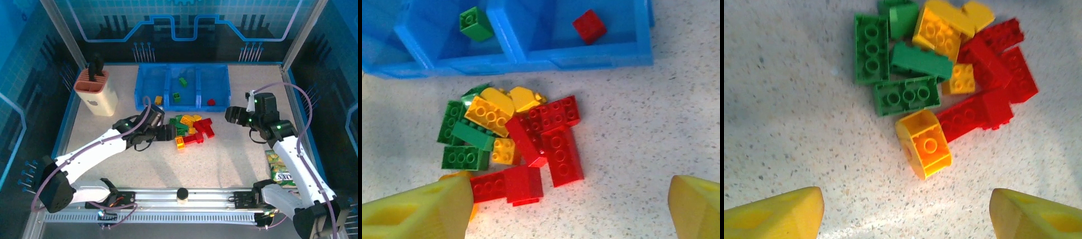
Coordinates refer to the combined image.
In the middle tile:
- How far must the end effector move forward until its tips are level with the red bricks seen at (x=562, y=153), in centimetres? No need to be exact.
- Looks like 16 centimetres.
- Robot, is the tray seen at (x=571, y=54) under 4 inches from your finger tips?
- No
